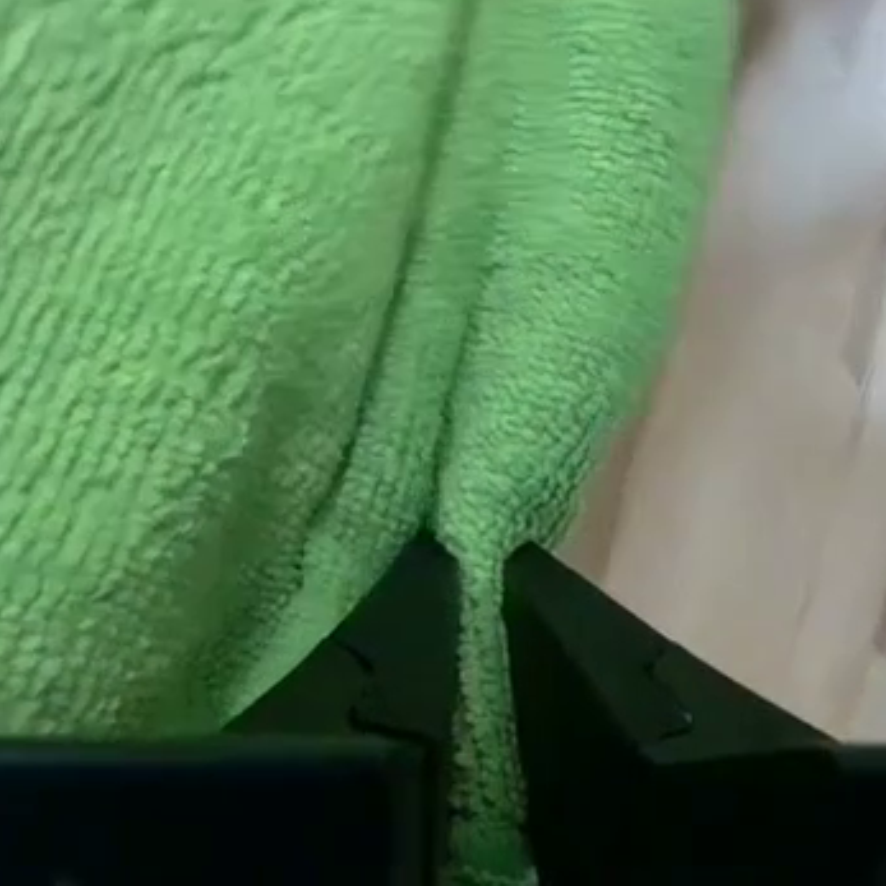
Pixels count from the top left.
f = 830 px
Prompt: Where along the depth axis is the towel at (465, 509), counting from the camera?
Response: Around 4.0 inches.

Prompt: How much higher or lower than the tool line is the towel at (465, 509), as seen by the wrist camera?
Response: Up by 0.4 inches.

